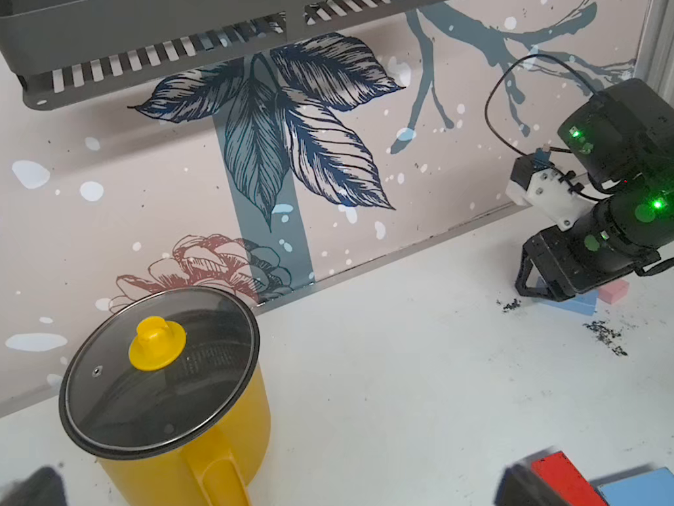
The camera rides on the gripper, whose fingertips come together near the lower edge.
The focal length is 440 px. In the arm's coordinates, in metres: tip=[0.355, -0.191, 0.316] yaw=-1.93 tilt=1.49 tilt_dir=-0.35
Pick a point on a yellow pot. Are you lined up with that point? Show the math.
Yellow pot: pixel (183, 463)
Where the gripper would land if lowered straight down: below the image
Gap right in the image ~ -0.101 m
Gap up in the image ~ 0.138 m
Image right, in the arm's axes = (cos(yaw), sin(yaw)) = (cos(-1.93), sin(-1.93)) = (-0.352, -0.936)
Image up, in the arm's axes = (-sin(yaw), cos(yaw)) = (0.936, -0.352)
Move = gap right * image right + gap up * image up = -0.101 * (-0.352, -0.936) + 0.138 * (0.936, -0.352) = (0.165, 0.046) m
New position = tip + move = (0.355, -0.191) + (0.165, 0.046) = (0.520, -0.145) m
Length of the move = sqrt(0.165**2 + 0.046**2) = 0.171 m
Lined up (within 0.02 m)? 0.171 >= 0.02, so no
